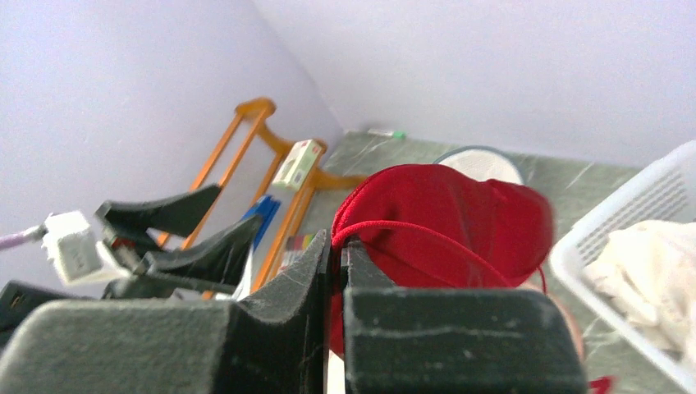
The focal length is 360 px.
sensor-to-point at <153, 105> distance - 711 mm.
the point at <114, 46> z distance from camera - 646 mm.
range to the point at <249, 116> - 753 mm.
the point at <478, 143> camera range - 762 mm.
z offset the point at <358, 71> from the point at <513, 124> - 146 mm.
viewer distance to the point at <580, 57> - 484 mm.
